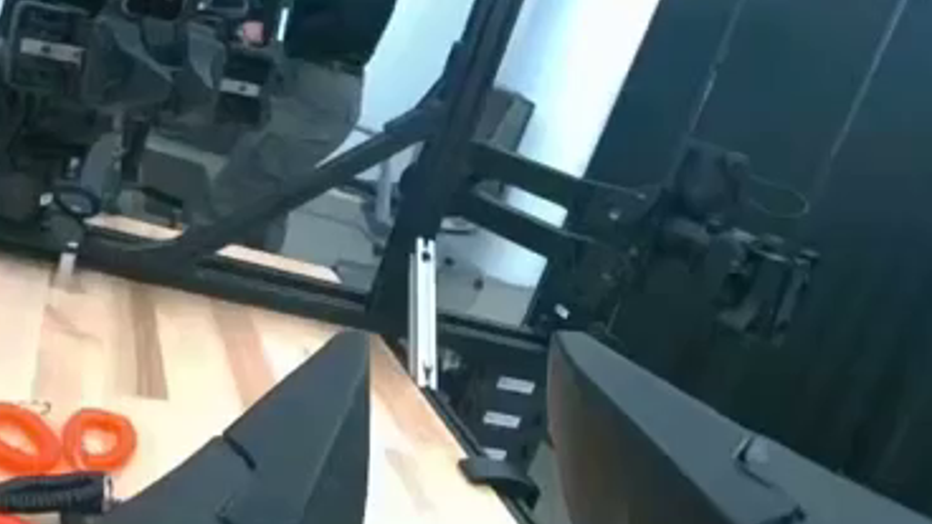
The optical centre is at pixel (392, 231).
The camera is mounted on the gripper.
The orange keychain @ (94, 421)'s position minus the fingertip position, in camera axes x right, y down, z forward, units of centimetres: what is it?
(-19.0, 9.8, 39.1)
